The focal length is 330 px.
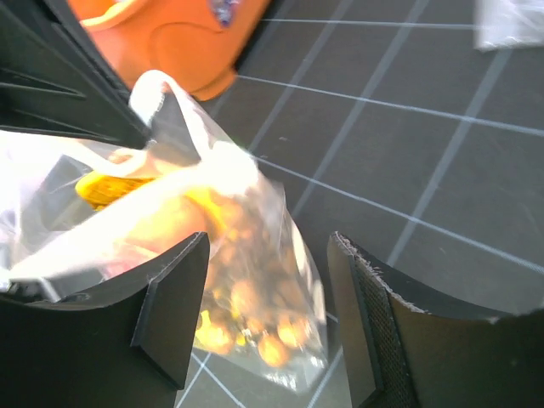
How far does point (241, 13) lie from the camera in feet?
1.492

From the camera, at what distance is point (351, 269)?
107mm

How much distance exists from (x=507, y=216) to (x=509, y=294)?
0.196 ft

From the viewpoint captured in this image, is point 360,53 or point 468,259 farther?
point 360,53

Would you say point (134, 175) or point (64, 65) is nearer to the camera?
point (64, 65)

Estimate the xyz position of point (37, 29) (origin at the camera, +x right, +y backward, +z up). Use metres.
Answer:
(-0.103, -0.145, 0.076)

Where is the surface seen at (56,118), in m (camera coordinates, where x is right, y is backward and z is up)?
(-0.114, -0.173, 0.045)

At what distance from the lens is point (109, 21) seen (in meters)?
0.360

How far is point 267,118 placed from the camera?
424 mm

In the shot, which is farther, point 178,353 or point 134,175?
point 134,175

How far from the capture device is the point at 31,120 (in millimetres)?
171

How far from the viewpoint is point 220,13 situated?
16.63 inches

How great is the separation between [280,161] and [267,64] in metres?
0.172

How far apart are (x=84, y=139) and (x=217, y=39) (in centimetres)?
30.9

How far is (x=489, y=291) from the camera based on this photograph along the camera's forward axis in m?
0.240

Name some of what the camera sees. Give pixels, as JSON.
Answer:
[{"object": "bag", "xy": [256, 289]}]

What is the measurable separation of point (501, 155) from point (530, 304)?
0.121 m

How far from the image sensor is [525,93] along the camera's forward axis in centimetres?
28.6
